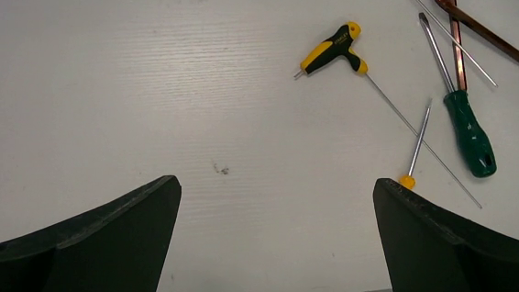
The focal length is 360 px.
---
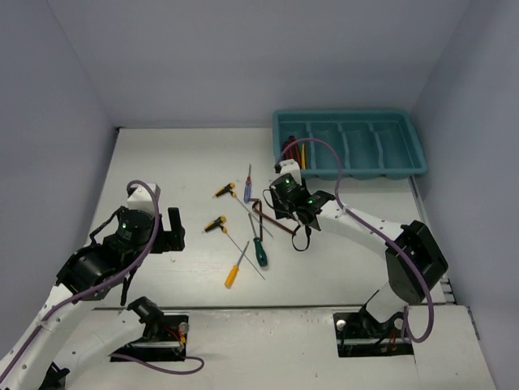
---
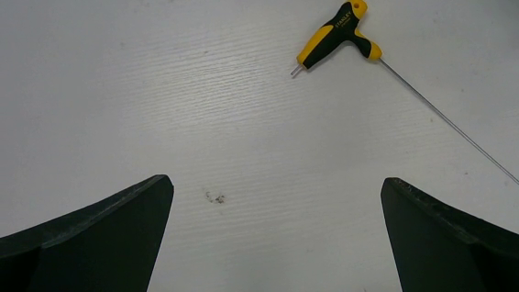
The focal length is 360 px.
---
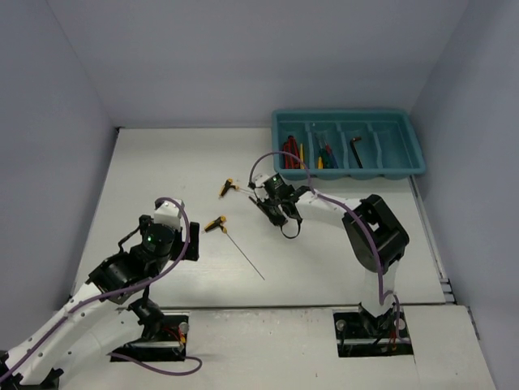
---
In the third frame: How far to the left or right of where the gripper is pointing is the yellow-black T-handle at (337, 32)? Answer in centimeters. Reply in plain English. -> The side-to-side move that centers the gripper on the yellow-black T-handle at (337, 32) is 4.5 cm right.
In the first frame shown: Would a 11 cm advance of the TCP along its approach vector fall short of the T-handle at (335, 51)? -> yep
